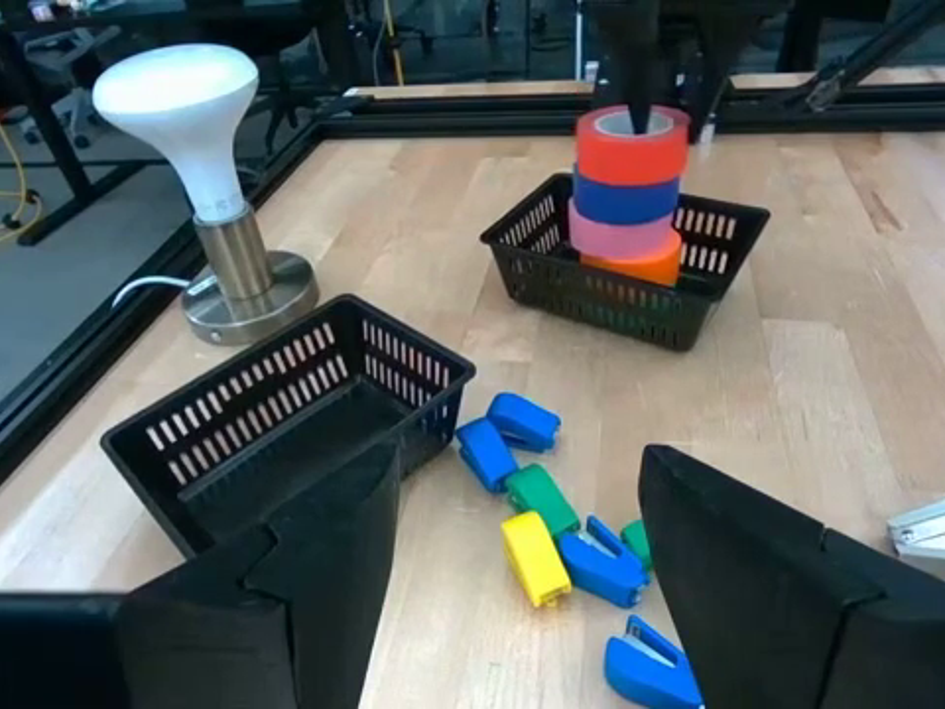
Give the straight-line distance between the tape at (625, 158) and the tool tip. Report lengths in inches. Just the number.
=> 11.2
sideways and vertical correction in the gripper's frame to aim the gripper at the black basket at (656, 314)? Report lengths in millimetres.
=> 108 right, 48 down
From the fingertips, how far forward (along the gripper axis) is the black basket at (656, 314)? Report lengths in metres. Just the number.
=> 0.275
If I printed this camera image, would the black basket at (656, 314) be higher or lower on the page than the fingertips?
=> higher
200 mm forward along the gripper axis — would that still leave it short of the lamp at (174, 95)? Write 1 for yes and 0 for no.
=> 1
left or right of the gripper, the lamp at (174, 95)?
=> left
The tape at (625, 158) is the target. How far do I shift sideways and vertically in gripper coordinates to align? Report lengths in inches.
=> 3.2 right, 1.6 up
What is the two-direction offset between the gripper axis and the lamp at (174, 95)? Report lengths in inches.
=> 6.8 left, 3.0 up
